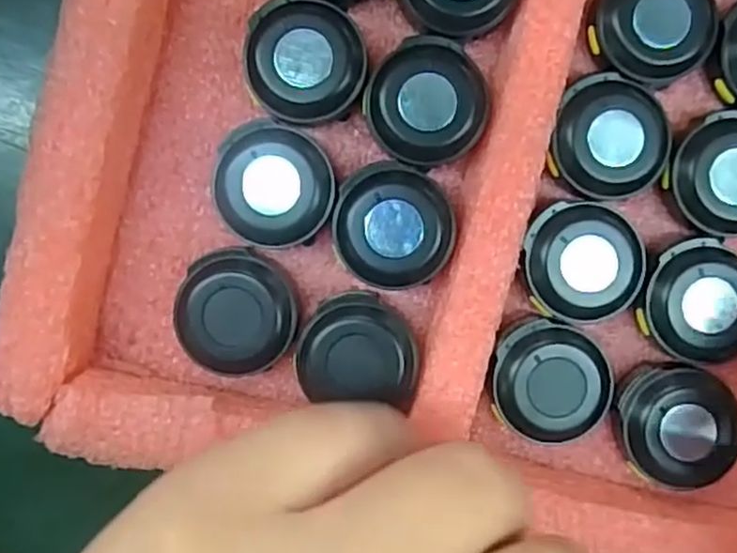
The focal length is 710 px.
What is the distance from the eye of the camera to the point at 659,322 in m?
0.18

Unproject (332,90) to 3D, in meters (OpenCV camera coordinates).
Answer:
(-0.009, -0.045, 0.169)

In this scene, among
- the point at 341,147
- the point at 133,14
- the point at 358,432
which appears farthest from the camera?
the point at 341,147

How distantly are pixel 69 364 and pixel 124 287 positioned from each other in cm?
2.3

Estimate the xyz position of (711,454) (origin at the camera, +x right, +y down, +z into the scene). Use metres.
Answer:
(0.084, 0.043, 0.177)

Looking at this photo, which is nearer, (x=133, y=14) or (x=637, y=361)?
(x=133, y=14)

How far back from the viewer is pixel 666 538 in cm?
17.8

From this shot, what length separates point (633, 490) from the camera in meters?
0.19

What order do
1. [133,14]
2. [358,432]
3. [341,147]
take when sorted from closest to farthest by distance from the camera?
1. [358,432]
2. [133,14]
3. [341,147]

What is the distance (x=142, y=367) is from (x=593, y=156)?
0.409ft

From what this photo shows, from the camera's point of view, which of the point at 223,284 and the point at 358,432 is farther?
the point at 223,284

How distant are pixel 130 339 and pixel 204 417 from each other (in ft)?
0.10

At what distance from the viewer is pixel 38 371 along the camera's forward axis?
6.63 inches

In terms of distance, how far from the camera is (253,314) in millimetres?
172

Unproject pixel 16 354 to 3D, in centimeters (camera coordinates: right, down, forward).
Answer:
(-8.1, 1.8, 16.9)

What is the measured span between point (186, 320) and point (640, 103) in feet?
0.40

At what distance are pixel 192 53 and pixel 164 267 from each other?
5.4cm

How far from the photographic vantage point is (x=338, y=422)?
0.14 meters

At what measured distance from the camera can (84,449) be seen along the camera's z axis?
0.17 m

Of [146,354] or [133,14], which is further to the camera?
[146,354]

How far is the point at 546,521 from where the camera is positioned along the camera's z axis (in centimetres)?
17.5

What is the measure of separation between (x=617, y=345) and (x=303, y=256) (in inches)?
3.34

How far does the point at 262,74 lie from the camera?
167mm
